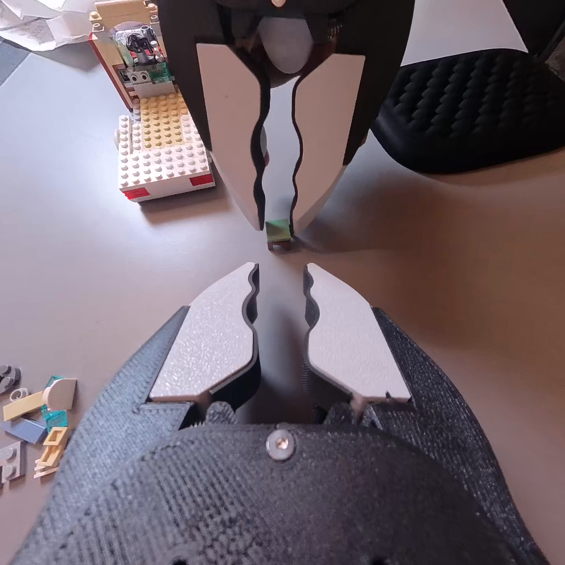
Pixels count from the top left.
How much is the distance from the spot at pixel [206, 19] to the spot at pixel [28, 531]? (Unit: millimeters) 239 mm
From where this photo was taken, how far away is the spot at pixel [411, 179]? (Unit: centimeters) 19.5 cm
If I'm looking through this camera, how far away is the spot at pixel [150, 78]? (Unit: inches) 7.8 in
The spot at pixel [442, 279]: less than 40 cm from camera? Yes
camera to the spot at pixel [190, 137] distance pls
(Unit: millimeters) 188 mm
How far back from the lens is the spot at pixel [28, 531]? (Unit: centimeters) 11.3 cm
